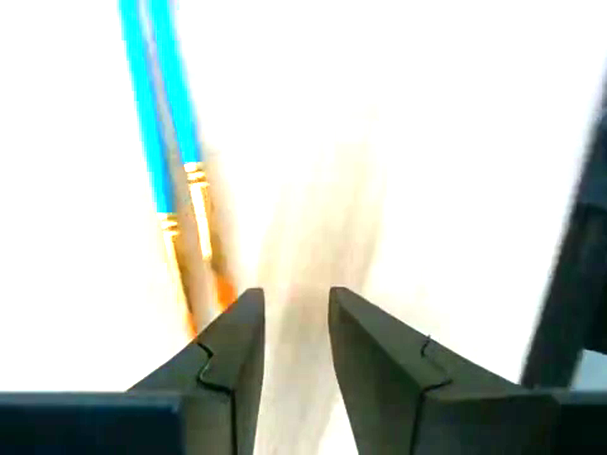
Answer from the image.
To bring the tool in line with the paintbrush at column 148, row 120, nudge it left.
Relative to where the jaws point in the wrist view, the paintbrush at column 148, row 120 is 5 cm up.
